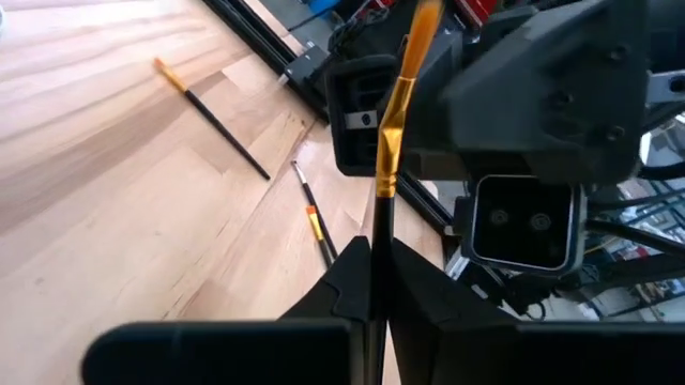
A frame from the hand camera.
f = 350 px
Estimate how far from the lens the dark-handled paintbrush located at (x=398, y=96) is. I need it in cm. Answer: 9.0
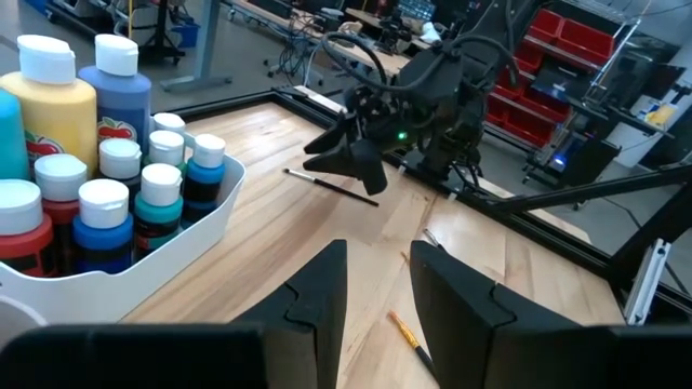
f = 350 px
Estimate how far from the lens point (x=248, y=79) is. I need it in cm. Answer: 322.3
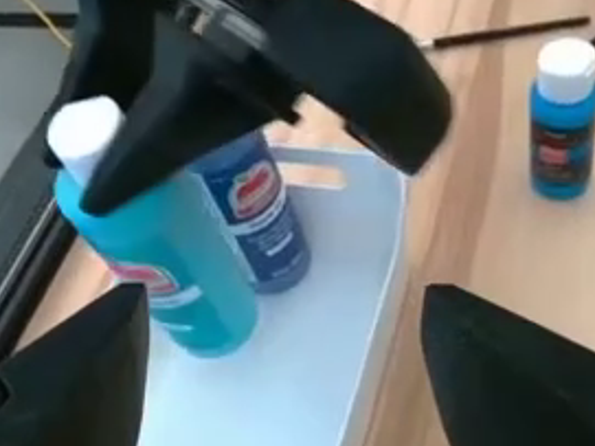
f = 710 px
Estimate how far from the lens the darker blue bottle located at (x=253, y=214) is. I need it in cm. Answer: 37.6
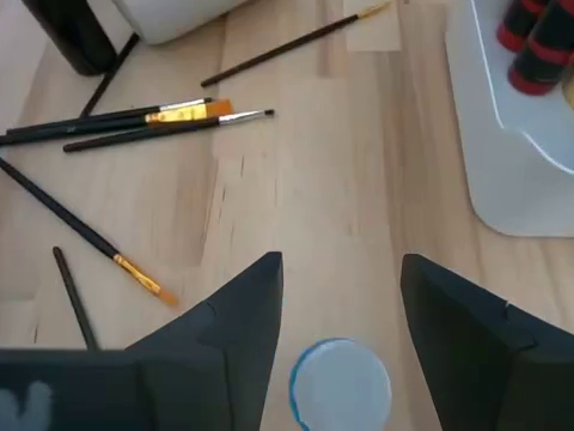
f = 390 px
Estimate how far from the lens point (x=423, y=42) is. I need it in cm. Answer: 28.7
